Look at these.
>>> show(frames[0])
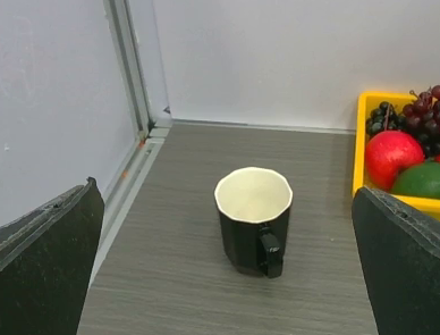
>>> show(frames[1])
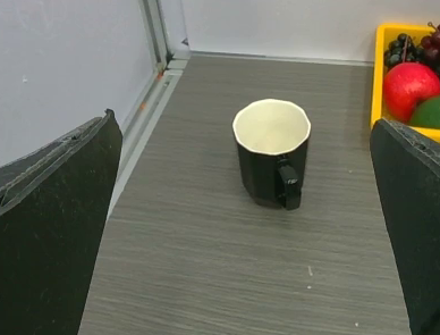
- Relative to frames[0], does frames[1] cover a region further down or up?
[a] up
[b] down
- b
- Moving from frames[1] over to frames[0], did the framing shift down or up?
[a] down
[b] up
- b
